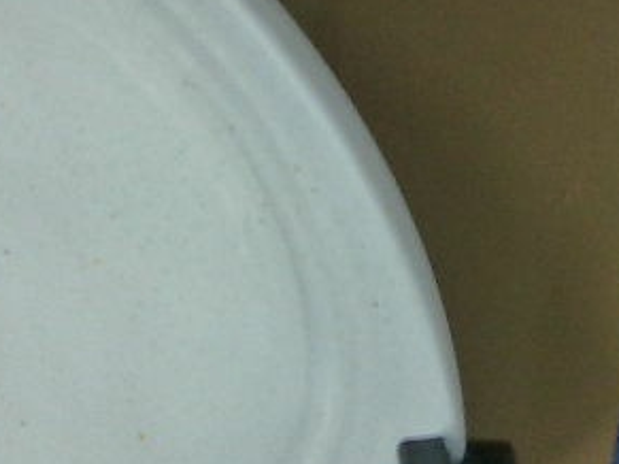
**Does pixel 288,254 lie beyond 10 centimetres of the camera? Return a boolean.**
true

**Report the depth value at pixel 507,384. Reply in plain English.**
Seen from the camera, pixel 507,384 lies at a depth of 20 centimetres.

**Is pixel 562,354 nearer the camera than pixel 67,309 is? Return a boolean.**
true

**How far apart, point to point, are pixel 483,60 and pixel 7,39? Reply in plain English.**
In the real scene, pixel 483,60 and pixel 7,39 are separated by 9 centimetres, point to point.

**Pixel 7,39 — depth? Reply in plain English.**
In camera coordinates, pixel 7,39 has a depth of 19 centimetres.

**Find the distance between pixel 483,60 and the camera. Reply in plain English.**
From the viewpoint of this photo, pixel 483,60 is 17 centimetres away.

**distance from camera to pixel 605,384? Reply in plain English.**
From the lens, pixel 605,384 is about 19 centimetres away.

